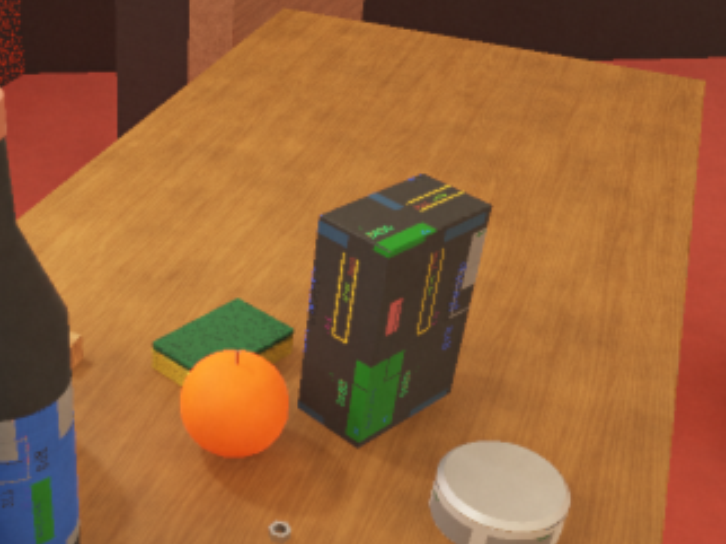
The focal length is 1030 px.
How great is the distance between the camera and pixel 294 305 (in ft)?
2.90

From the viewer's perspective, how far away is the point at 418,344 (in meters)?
0.73

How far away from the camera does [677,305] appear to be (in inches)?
37.75

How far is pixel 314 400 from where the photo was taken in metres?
0.74

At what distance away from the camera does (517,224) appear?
106.1cm

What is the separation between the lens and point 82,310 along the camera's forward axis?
2.752 feet
